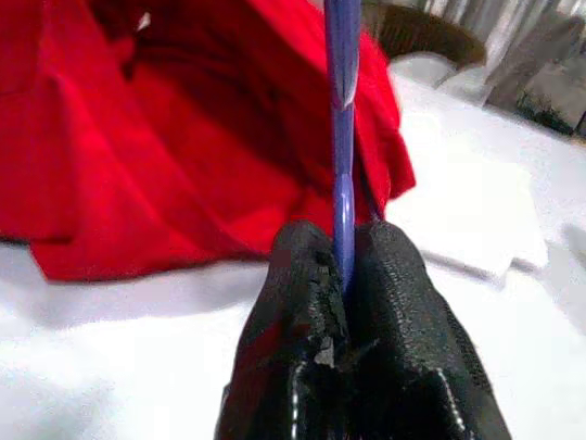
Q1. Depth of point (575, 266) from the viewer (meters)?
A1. Around 0.284 m

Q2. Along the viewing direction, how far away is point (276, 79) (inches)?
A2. Around 9.0 in

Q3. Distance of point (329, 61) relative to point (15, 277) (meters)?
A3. Around 0.153 m

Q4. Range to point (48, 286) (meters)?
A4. Around 0.170 m

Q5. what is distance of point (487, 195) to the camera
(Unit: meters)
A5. Around 0.312 m

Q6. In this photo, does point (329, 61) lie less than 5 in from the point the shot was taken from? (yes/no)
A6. Yes

